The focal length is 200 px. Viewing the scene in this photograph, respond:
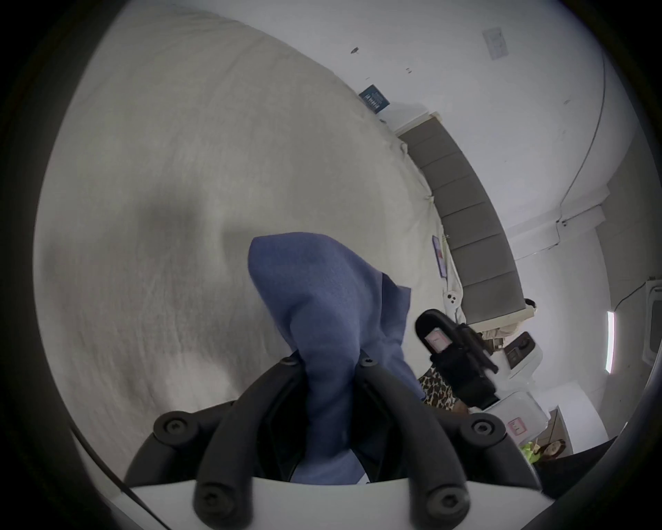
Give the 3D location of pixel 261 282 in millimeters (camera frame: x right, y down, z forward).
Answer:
(-35, 9, 94)

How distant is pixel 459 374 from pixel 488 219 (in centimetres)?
80.2

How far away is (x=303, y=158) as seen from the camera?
24.4 cm

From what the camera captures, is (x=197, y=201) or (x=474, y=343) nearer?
(x=197, y=201)

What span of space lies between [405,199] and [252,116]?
491mm

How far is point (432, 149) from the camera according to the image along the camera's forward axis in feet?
2.76

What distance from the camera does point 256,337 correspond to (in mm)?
139

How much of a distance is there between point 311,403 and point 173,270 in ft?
0.39

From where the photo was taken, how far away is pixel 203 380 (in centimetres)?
9.8

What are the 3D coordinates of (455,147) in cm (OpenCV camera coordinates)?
(64.1, -61.0, 75.5)

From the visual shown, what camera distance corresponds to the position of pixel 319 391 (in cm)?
8.2

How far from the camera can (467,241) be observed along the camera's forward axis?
70.3 cm

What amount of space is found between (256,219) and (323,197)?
11.6cm

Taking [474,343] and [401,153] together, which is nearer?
[474,343]

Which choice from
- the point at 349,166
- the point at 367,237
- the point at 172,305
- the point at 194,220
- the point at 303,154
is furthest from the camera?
the point at 349,166

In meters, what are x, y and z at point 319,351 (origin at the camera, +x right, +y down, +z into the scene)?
(-0.006, 0.041, 0.087)

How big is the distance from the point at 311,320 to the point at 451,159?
107.3cm

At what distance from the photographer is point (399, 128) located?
3.354 ft

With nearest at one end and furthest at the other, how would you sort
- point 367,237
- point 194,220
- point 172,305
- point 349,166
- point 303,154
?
point 172,305, point 194,220, point 303,154, point 367,237, point 349,166

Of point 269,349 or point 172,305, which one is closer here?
point 172,305

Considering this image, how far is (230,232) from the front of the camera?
14.5 centimetres

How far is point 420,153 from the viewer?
0.89 metres

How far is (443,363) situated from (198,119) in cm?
35.0
